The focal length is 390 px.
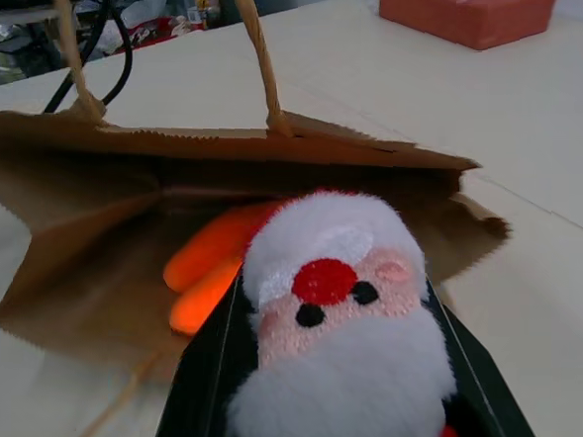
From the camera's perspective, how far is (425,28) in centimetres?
56.9

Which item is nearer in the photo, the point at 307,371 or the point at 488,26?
the point at 307,371

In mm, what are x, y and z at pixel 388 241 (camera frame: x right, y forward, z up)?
(17, 69, -4)

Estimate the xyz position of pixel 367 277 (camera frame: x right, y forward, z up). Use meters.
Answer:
(0.012, 0.064, -0.010)

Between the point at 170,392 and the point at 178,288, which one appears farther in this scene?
the point at 178,288

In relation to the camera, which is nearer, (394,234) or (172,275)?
(394,234)

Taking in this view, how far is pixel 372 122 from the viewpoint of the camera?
15.15 inches

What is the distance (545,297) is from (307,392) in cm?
20.8

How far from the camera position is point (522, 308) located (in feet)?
0.668

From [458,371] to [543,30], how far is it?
65.1 centimetres

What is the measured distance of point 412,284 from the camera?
6.6 cm

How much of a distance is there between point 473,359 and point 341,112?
14.63 inches

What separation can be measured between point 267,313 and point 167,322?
15.0 centimetres

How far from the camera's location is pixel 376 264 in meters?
0.065

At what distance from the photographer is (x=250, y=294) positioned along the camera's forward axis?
0.071 metres

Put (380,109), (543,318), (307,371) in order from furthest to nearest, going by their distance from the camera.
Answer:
(380,109)
(543,318)
(307,371)

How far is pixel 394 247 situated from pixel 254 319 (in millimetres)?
27

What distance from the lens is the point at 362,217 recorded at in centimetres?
7.1

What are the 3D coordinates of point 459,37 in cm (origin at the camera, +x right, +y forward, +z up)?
(22.6, 52.4, 24.4)

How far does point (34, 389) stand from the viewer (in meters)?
0.186

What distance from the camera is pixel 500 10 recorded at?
18.87 inches

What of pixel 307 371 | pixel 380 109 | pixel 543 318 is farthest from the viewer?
pixel 380 109
